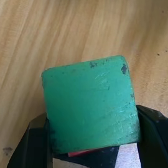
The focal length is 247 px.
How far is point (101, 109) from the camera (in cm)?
11.6
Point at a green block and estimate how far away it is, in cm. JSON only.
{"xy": [91, 104], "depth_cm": 11.7}
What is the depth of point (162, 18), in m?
0.210
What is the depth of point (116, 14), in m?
0.215
